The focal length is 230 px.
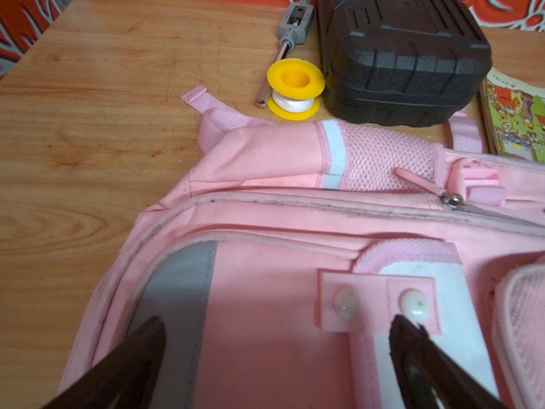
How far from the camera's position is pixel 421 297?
0.360 ft

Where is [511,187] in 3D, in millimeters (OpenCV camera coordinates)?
(152, -10, 143)

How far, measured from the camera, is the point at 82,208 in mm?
179

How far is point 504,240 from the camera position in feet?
0.425

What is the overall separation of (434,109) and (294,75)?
0.443 feet

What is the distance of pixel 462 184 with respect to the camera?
14.5 centimetres

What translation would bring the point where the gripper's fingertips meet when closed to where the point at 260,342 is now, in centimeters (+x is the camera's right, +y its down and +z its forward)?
(-0.6, 1.0, 0.9)

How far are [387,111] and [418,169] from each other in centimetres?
8.7

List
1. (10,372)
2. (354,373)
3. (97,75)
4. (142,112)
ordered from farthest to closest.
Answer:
(97,75) → (142,112) → (10,372) → (354,373)

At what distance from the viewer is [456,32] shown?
19.3cm

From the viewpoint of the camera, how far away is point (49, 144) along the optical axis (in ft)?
0.673

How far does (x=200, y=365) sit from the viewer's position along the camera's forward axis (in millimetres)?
101

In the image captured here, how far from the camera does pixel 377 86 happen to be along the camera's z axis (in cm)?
18.9

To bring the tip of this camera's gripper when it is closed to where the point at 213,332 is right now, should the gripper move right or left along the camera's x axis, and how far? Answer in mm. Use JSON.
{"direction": "left", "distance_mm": 27}

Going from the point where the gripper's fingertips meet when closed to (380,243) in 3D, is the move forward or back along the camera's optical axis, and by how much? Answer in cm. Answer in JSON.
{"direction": "forward", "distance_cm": 2.1}

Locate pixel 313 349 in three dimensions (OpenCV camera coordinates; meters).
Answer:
(0.019, 0.060, 0.104)

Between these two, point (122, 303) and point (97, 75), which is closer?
point (122, 303)

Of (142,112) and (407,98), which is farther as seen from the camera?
(142,112)

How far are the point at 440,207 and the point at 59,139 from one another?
305 mm

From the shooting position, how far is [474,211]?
0.438ft

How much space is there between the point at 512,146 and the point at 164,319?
12.77 inches

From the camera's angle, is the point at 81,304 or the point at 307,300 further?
the point at 81,304

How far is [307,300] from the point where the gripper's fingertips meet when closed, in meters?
0.023

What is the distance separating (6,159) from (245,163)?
216 mm

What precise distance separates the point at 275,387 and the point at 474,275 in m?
0.118

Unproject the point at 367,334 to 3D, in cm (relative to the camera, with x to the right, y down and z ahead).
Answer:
(4.3, 5.5, 10.5)

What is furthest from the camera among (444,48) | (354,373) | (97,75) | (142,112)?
(97,75)
